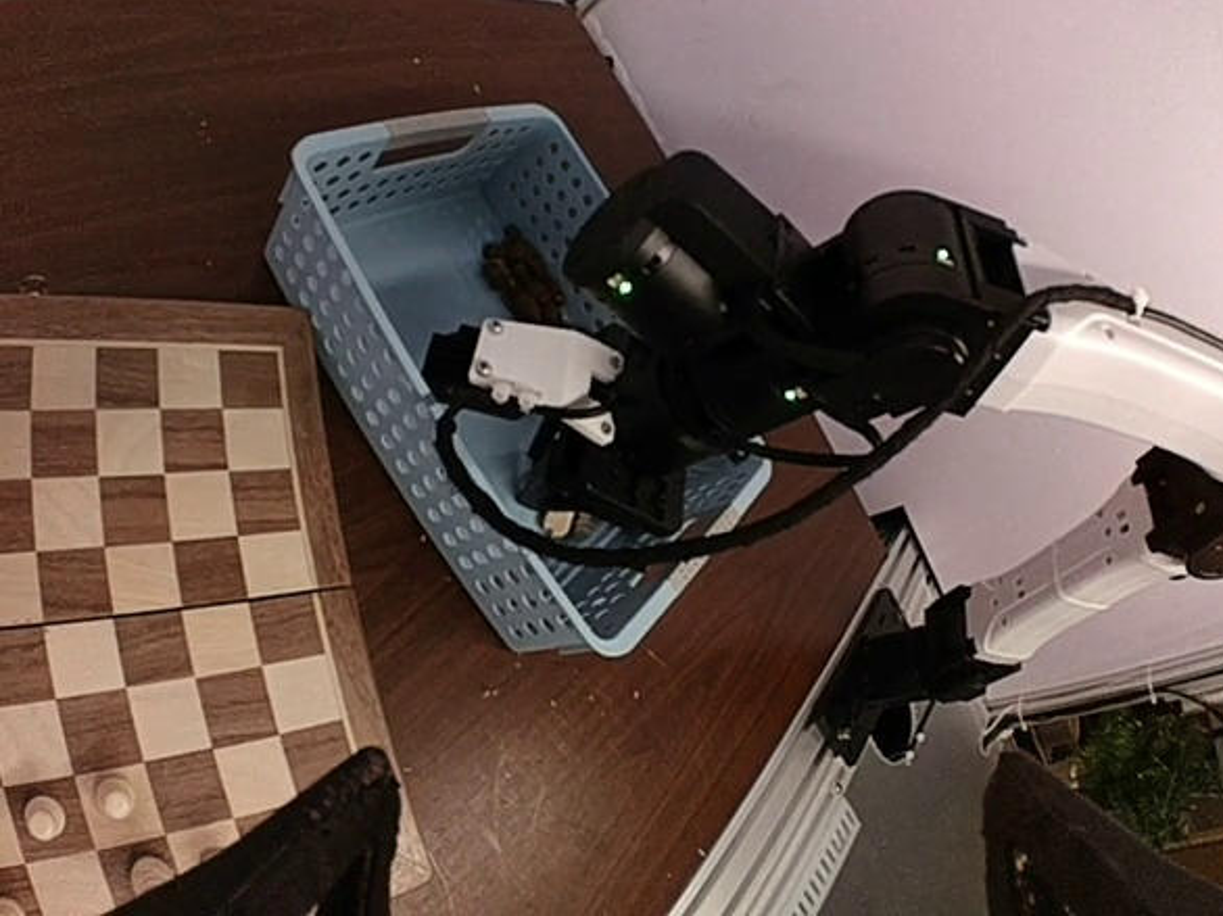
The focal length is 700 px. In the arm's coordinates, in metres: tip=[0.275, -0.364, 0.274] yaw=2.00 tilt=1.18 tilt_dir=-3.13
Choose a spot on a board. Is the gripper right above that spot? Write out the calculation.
Board: at (182, 654)
Where the gripper would land: (274, 782)
Offset right in the image ~ -0.055 m
Offset up in the image ~ 0.041 m
Image right, in the arm's axes = (cos(yaw), sin(yaw)) = (cos(2.00), sin(2.00)) = (-0.416, 0.909)
Image up, in the arm's axes = (-sin(yaw), cos(yaw)) = (-0.909, -0.416)
Move = offset right * image right + offset up * image up = -0.055 * (-0.416, 0.909) + 0.041 * (-0.909, -0.416) = (-0.014, -0.067) m
New position = tip + move = (0.275, -0.364) + (-0.014, -0.067) = (0.261, -0.431) m
Length of the move = sqrt((-0.014)**2 + (-0.067)**2) = 0.068 m
Lined up (within 0.02 m)? 0.068 >= 0.02, so no
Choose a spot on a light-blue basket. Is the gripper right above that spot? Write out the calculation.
Light-blue basket: at (391, 211)
Where the gripper would land: (274, 782)
Offset right in the image ~ -0.028 m (measured in the arm's xy plane; from this camera angle, the point appears right of the landing spot)
Offset up in the image ~ 0.332 m
Image right, in the arm's axes = (cos(yaw), sin(yaw)) = (cos(2.00), sin(2.00)) = (-0.416, 0.909)
Image up, in the arm's axes = (-sin(yaw), cos(yaw)) = (-0.909, -0.416)
Move = offset right * image right + offset up * image up = -0.028 * (-0.416, 0.909) + 0.332 * (-0.909, -0.416) = (-0.290, -0.164) m
New position = tip + move = (0.275, -0.364) + (-0.290, -0.164) = (-0.015, -0.528) m
Length of the move = sqrt((-0.290)**2 + (-0.164)**2) = 0.333 m
Lined up (within 0.02 m)? 0.333 >= 0.02, so no
